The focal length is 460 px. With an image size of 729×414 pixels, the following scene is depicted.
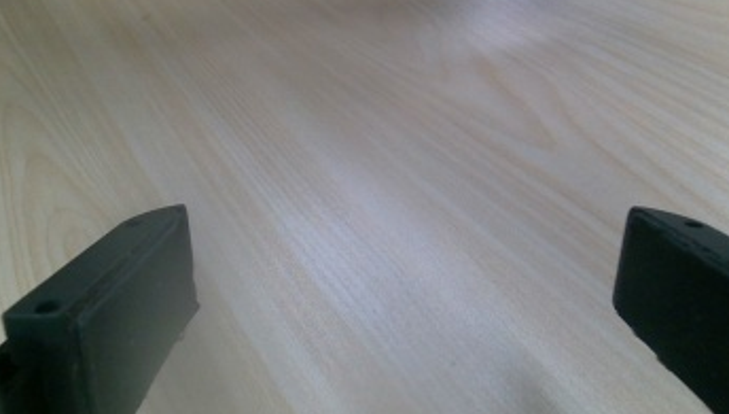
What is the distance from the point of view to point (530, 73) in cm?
20.1

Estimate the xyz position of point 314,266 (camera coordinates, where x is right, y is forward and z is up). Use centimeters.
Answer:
(-1.7, 16.0, -2.0)

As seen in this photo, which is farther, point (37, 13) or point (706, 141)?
point (37, 13)

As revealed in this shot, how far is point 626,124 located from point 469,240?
8.4cm

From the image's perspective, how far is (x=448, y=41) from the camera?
0.710 feet

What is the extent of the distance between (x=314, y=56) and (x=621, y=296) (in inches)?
6.79

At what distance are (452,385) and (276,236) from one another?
3.04 inches

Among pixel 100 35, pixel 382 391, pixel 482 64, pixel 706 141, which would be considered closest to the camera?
pixel 382 391

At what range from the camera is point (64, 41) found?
24.2 cm

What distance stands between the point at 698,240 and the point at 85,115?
0.761 feet

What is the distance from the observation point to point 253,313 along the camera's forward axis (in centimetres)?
15.2

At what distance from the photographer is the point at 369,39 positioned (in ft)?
0.730

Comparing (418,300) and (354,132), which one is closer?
(418,300)

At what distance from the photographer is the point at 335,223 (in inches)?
6.61

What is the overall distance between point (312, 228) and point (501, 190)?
0.232 ft

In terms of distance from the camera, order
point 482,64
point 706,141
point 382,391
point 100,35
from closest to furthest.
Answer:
point 382,391, point 706,141, point 482,64, point 100,35

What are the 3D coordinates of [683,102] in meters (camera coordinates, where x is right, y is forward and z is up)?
(0.130, 0.186, 0.042)

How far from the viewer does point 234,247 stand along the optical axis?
6.54 inches

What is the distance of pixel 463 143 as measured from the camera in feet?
0.602

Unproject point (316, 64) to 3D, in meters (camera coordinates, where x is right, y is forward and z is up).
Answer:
(-0.023, 0.216, 0.067)

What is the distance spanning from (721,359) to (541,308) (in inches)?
2.98

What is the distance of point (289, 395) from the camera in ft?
0.451
